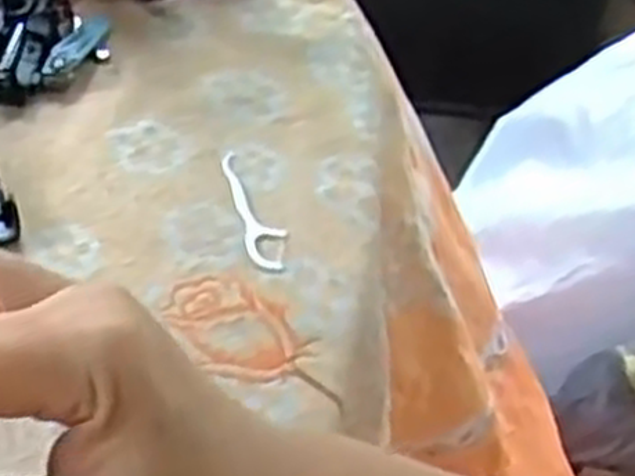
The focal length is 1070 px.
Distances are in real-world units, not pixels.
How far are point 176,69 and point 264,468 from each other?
283mm

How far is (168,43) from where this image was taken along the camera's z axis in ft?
1.711

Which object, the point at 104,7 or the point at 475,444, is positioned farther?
the point at 475,444

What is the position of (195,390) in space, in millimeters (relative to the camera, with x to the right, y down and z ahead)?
(-29, 37, 256)

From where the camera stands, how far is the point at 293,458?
274 mm

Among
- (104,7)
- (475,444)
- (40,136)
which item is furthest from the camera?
(475,444)

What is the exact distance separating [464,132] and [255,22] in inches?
48.19

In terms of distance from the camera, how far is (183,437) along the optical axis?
251 millimetres

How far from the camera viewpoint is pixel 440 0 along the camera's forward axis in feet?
5.574

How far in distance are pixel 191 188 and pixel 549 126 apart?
67.6cm

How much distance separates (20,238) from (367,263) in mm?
138

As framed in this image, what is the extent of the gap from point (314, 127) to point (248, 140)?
0.031 metres

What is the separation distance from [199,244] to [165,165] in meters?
0.051

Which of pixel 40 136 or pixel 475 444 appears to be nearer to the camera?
pixel 40 136

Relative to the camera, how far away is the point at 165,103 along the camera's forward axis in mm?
493

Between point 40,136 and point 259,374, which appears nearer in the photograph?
point 259,374

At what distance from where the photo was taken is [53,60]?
481 millimetres

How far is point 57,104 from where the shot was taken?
48.0cm

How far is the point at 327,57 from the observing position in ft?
1.731

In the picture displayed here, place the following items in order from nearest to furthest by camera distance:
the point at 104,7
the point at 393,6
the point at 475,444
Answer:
the point at 104,7, the point at 475,444, the point at 393,6

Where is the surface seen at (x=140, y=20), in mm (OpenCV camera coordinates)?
(-88, -108, 533)

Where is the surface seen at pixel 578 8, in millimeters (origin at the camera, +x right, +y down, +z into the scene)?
(408, -360, 1783)

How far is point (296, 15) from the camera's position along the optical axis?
54.8 cm
